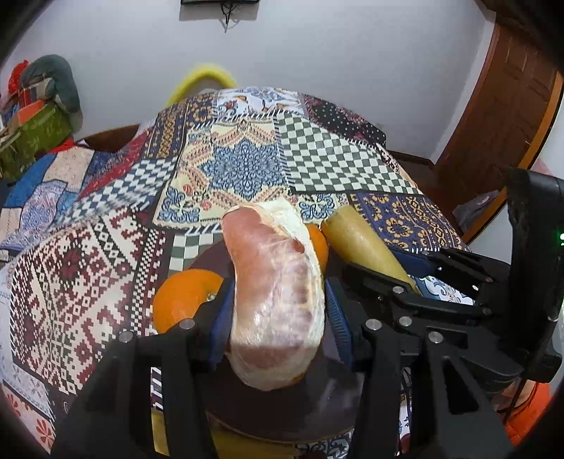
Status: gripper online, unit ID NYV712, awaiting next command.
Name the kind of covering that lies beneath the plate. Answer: A patterned patchwork cloth
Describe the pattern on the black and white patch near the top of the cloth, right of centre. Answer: It has a checkerboard pattern of small dark and light squares.
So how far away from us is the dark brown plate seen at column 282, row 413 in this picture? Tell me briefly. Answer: Roughly 106 mm from the viewpoint.
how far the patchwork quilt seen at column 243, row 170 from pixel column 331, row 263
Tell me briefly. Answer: About 192 mm apart.
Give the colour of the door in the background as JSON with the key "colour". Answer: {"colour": "brown"}
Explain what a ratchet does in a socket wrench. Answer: It lets the handle swing back freely while turning the fastener in only one direction.
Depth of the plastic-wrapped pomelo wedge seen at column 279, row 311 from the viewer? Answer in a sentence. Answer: That's 99 mm.
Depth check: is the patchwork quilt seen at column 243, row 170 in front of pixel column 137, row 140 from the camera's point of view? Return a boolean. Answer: True
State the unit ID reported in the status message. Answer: NYV712
